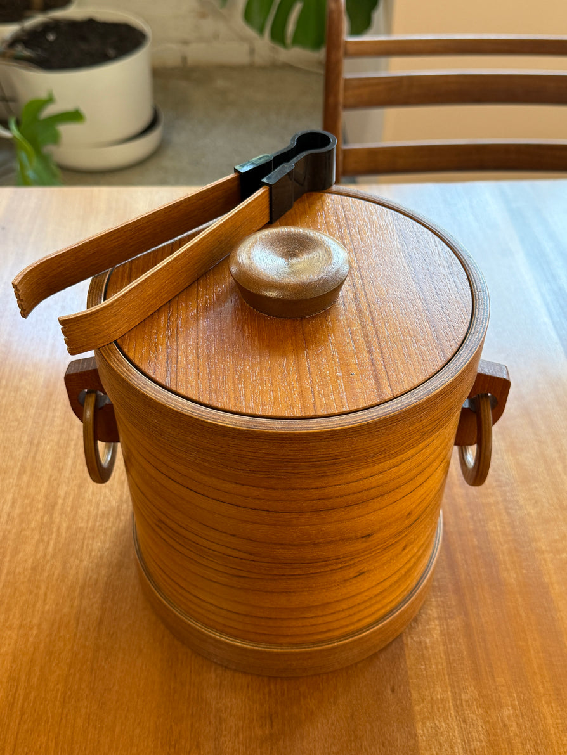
farther of the white planter located at (94, 88) and the wooden tongs located at (170, 221): The white planter
farther of the point at (109, 47) and the round lid located at (321, 347): The point at (109, 47)
the brass knob on lid located at (290, 270) camera depth: 47.5 cm
sensor-to-point at (188, 291) distance: 50.1 cm
the point at (348, 316) depth (from camera): 48.7 cm
lens-to-point at (207, 380) distance: 45.5 cm
